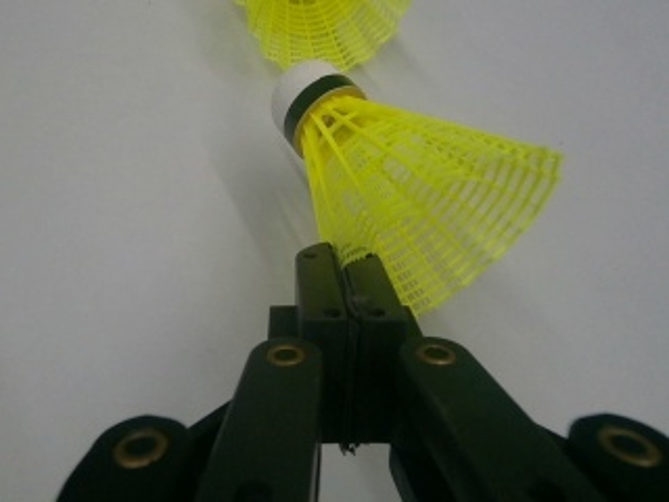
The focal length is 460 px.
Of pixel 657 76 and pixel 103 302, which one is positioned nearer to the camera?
pixel 103 302

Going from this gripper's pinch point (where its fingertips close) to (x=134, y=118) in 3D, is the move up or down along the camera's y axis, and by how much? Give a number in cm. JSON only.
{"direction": "up", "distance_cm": 5.6}

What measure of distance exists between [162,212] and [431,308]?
3.67 inches

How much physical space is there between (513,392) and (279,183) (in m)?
0.10

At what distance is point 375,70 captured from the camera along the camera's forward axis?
0.657 feet

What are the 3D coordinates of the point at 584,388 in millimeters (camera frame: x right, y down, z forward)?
(80, 44, 153)

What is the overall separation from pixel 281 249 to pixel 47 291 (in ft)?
0.24

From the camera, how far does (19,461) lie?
0.11m

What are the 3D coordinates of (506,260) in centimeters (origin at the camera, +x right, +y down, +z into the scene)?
(6.1, 0.3, 16.8)

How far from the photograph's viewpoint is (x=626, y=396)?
0.15 meters

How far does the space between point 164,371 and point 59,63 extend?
5.08 inches

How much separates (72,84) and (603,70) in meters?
0.24

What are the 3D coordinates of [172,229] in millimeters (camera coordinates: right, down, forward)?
(-54, -7, 147)

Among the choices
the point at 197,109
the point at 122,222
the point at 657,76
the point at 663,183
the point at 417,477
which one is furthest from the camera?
the point at 657,76

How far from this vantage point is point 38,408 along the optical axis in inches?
4.56

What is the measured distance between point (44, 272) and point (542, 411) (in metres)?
0.16

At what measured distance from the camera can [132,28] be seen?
0.602 feet

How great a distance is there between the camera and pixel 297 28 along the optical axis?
195mm

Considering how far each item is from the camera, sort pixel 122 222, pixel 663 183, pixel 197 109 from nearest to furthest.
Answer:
1. pixel 122 222
2. pixel 197 109
3. pixel 663 183

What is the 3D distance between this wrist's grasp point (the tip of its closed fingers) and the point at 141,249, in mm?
68

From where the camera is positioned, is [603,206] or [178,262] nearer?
[178,262]

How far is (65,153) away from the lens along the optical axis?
0.496 feet

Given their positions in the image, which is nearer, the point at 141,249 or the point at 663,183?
the point at 141,249

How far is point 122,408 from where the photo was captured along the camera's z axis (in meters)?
0.12

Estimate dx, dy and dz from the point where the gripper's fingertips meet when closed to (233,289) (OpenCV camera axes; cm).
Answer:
(-3.2, 0.6, 3.0)

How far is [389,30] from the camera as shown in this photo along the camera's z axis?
0.20 meters

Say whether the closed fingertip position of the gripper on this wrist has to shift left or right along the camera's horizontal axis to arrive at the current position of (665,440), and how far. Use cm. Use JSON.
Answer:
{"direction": "right", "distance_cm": 4.1}
